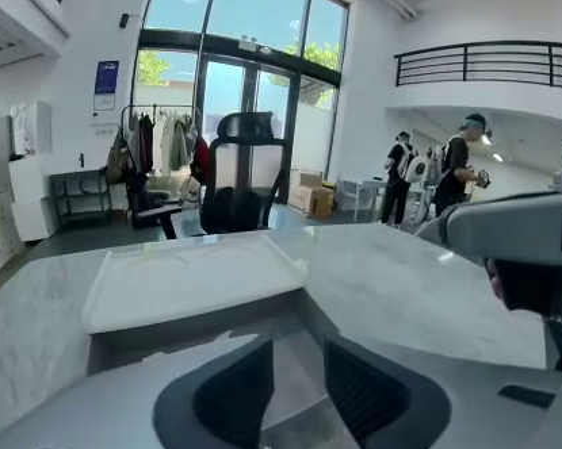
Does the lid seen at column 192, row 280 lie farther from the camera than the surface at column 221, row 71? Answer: Nope
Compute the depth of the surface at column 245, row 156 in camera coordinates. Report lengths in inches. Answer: ~42.0 in
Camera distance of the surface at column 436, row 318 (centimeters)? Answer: ~27.4 cm
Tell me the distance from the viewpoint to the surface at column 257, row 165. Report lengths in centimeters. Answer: ~104.4 cm
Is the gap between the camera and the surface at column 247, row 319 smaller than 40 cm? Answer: Yep
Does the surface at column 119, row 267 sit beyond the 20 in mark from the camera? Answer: Nope
